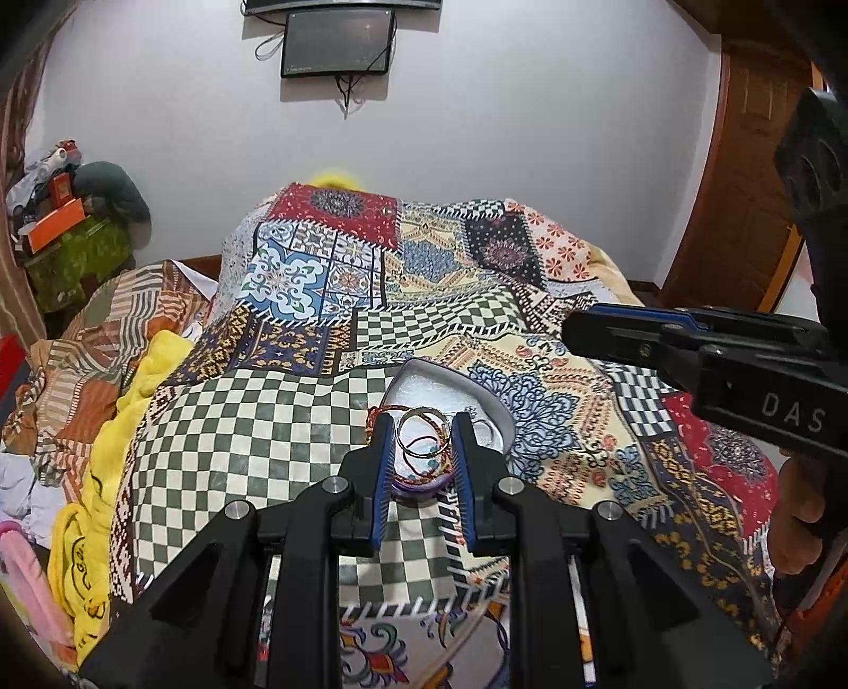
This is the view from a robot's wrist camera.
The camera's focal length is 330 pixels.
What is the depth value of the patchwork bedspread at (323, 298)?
The distance from the camera to the patchwork bedspread at (323, 298) is 42.6cm.

